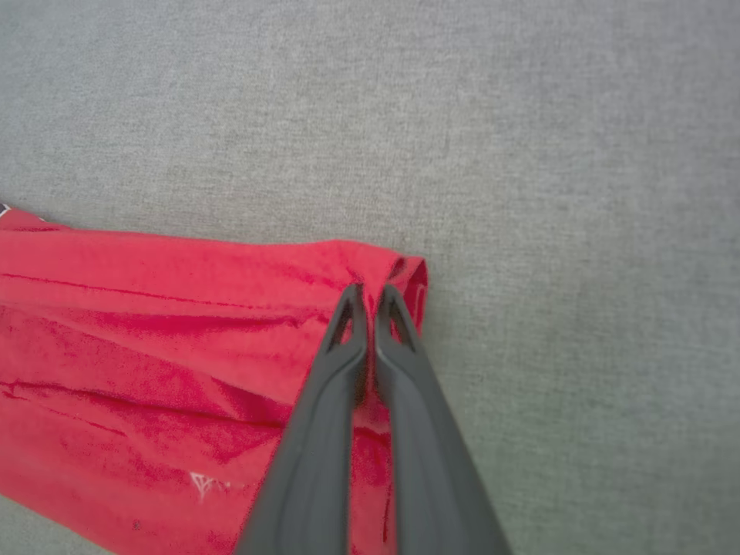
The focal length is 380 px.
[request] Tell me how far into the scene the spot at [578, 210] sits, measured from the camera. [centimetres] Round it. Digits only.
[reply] 14
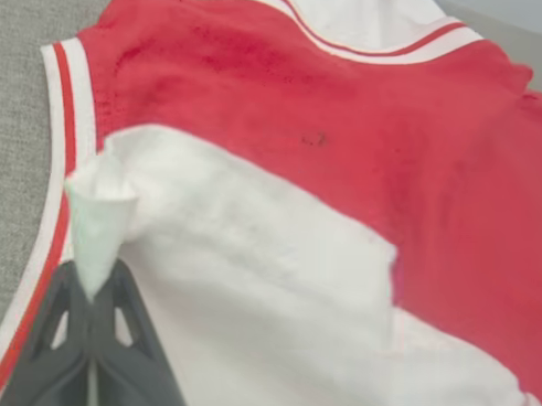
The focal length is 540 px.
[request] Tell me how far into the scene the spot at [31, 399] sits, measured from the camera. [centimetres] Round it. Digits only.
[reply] 7
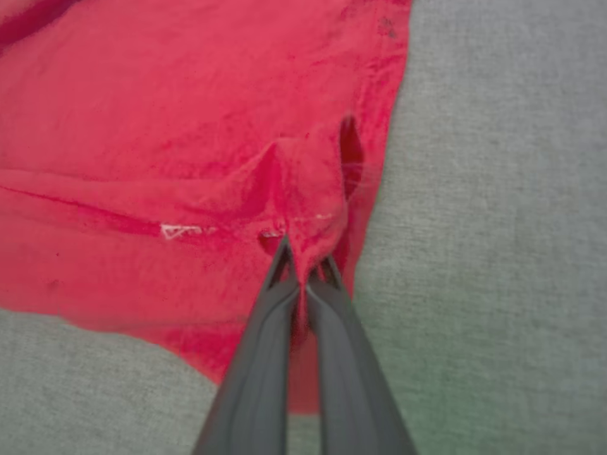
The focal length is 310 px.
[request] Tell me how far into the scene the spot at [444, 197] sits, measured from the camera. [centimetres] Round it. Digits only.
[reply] 12
